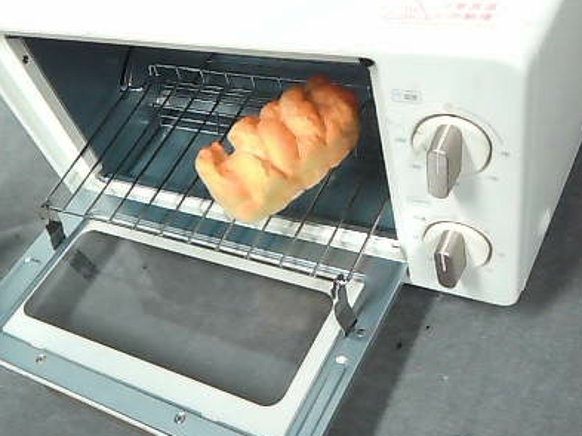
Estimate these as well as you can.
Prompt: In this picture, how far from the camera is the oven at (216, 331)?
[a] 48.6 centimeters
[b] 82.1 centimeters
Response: a

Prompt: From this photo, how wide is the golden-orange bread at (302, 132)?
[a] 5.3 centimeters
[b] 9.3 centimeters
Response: a

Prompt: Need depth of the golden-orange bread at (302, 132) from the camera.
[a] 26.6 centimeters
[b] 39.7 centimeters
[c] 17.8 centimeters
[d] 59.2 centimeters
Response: b

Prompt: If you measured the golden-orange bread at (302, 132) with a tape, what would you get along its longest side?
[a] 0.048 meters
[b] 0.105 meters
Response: b

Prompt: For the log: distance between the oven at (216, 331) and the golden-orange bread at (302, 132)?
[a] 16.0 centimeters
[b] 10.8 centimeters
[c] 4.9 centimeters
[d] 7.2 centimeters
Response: a

